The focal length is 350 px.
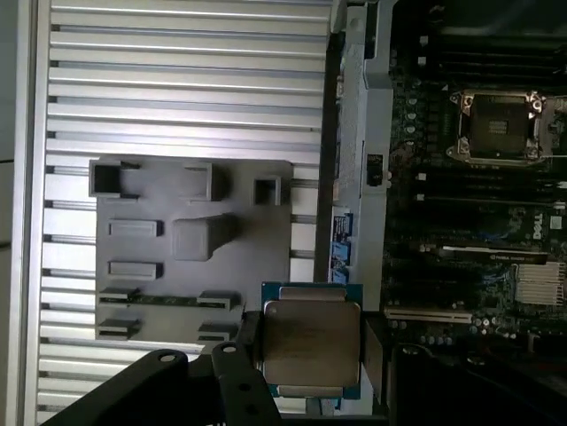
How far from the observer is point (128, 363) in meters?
0.406

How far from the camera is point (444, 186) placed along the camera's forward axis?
1.178 ft

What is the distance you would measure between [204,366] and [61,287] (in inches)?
14.90

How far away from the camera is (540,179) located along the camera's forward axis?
0.358 meters

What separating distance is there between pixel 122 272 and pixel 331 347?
11.99 inches

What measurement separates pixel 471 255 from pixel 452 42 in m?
0.220

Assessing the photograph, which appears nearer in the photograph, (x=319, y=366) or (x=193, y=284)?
(x=319, y=366)

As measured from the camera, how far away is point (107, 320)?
390 mm

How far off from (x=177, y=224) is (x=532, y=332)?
0.375 metres

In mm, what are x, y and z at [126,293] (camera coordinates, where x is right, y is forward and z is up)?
(-171, 376, -82)

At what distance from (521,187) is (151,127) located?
403 millimetres

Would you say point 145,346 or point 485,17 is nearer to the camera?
point 485,17

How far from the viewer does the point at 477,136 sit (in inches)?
14.09

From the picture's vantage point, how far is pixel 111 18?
1.280ft

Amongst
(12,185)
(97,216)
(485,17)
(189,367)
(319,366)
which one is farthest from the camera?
(12,185)

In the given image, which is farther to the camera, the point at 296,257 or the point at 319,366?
the point at 296,257

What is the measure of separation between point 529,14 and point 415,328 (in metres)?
0.318

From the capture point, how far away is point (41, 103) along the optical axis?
15.59 inches

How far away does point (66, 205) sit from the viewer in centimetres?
40.2

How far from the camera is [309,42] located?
0.382 metres

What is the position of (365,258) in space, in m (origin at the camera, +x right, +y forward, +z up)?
(0.051, 0.219, -0.026)

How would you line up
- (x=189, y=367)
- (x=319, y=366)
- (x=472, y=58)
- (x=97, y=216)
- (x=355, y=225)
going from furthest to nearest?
(x=97, y=216) → (x=472, y=58) → (x=355, y=225) → (x=319, y=366) → (x=189, y=367)

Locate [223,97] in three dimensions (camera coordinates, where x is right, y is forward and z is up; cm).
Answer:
(-6.8, 38.9, 13.4)
